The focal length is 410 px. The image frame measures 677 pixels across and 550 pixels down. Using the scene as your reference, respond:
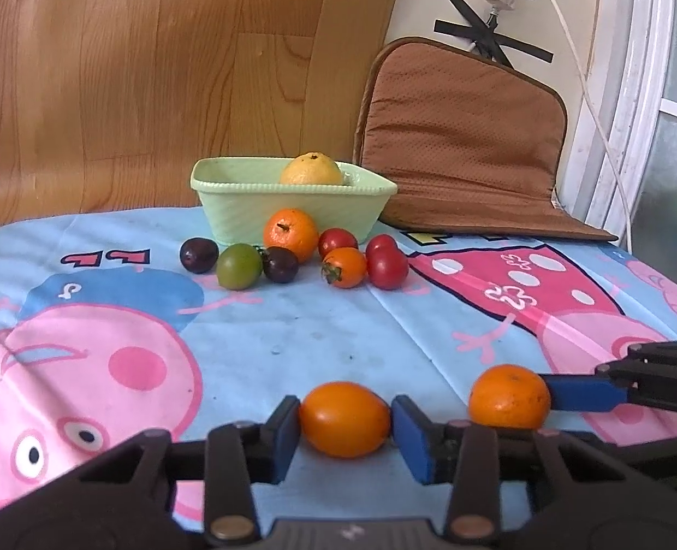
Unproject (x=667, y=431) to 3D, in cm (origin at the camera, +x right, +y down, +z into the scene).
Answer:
(19.2, 8.6, 16.5)

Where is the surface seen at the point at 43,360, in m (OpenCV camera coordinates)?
(-0.154, 0.040, 0.168)

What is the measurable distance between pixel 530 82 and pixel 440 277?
1.417 ft

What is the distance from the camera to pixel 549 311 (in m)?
0.274

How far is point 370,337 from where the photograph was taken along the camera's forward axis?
225 millimetres

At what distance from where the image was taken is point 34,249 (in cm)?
28.2

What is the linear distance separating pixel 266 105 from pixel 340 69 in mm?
99

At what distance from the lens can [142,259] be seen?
0.284 m

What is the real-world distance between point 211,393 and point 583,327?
0.839ft

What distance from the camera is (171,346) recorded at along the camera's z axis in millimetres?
197

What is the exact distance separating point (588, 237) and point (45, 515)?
0.556 m

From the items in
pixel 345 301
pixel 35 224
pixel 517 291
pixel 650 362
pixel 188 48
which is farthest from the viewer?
pixel 188 48

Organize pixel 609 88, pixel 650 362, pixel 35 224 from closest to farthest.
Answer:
pixel 650 362 → pixel 35 224 → pixel 609 88

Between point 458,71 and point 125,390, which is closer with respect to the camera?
point 125,390

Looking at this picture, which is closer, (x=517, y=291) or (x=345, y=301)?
(x=345, y=301)

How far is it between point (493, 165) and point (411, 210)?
0.222 m

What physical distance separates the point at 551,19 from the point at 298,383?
0.664 m

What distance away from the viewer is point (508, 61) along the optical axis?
0.510m

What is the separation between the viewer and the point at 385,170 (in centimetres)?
50.9

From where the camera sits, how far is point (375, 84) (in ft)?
1.527

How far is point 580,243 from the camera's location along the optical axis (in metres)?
0.450

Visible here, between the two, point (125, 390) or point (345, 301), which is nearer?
point (125, 390)

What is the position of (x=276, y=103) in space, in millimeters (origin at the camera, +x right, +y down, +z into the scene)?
(-74, -204, 449)
